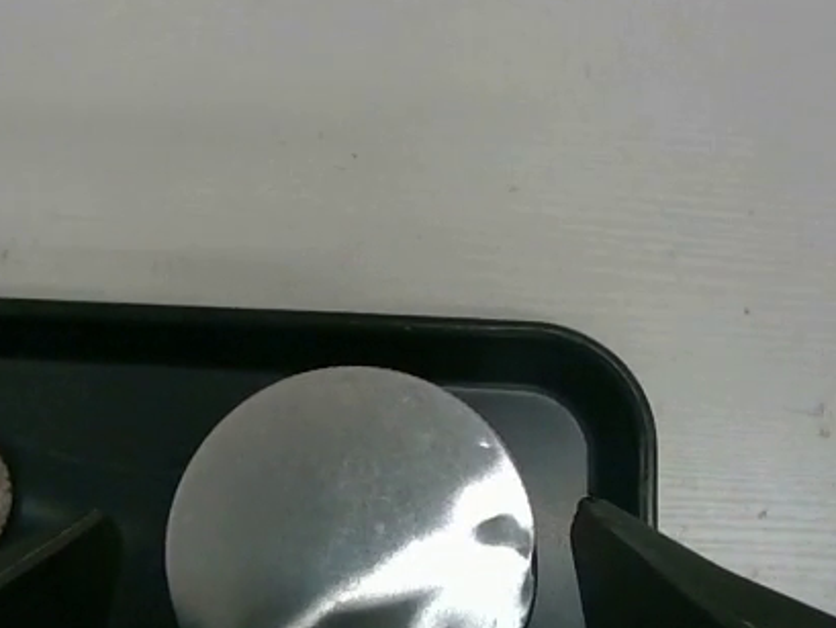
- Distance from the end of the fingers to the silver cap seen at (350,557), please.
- about 1.3 cm
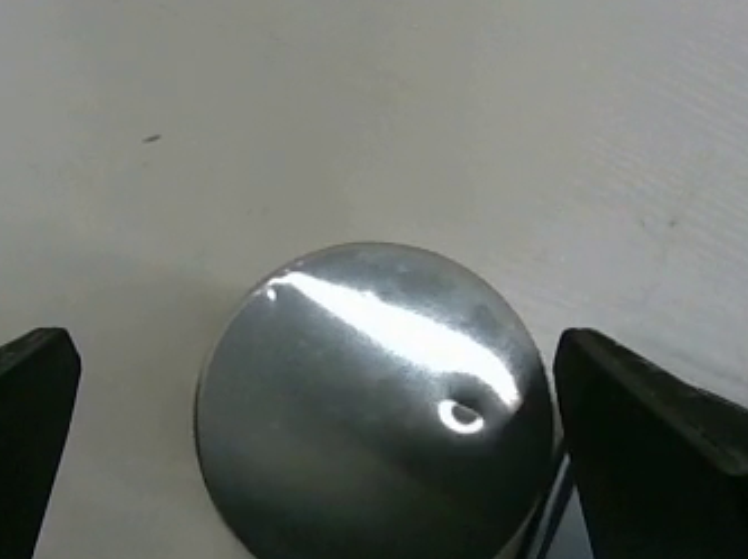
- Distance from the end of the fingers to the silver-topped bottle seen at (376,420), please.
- about 2.1 cm
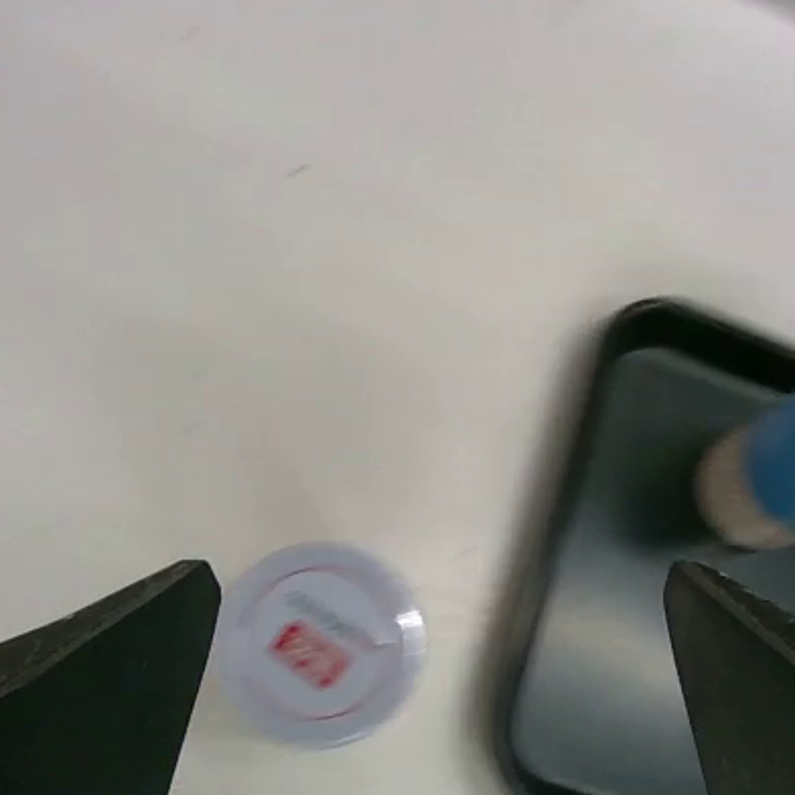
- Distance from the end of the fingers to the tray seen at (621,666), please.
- about 21.9 cm
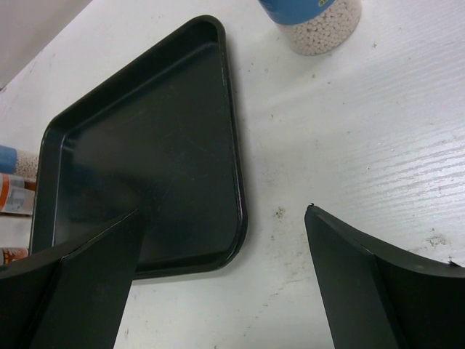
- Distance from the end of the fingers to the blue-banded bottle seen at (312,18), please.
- about 14.0 cm
